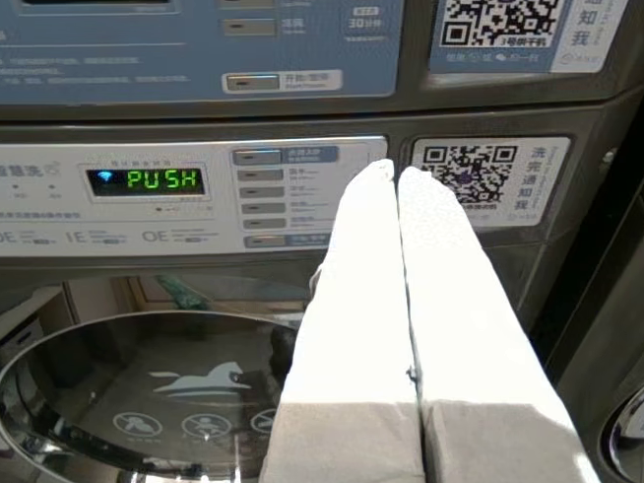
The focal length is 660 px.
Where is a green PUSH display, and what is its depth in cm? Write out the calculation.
Location: (163, 179)
Edges: (89, 183), (204, 181)
Apparent size = sqrt((204 - 89)^2 + (183 - 181)^2) = 115 px
Physical size: about 7.1 cm
Depth = focal length * physical size / apparent size = 660 * 7.1 / 115 = 40.7 cm
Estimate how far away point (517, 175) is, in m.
0.437
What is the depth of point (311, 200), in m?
0.430
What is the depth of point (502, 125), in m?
0.398
